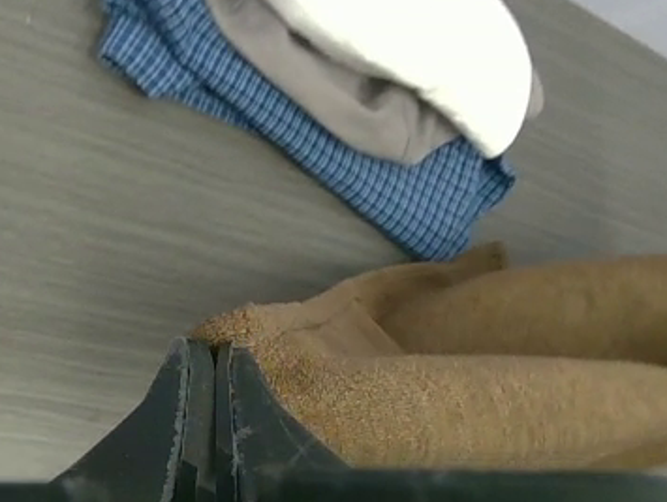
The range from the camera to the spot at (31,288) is 350 mm.
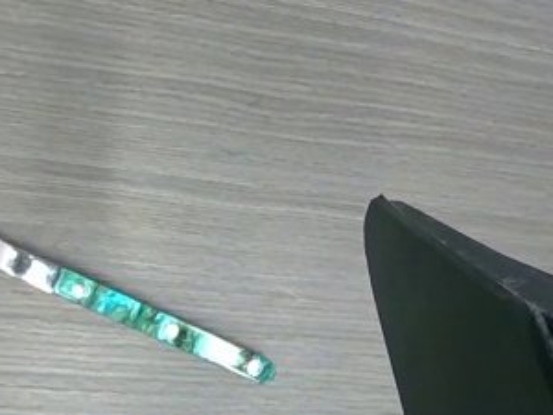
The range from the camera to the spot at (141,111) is 333 mm.
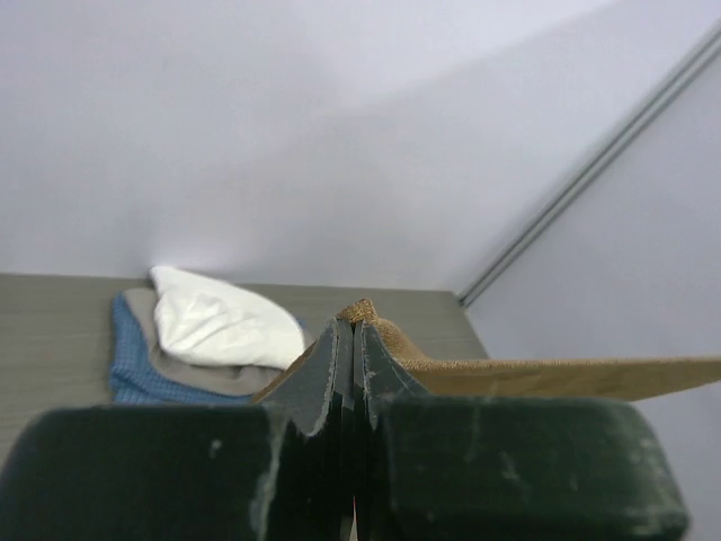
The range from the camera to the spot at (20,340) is 593 mm.
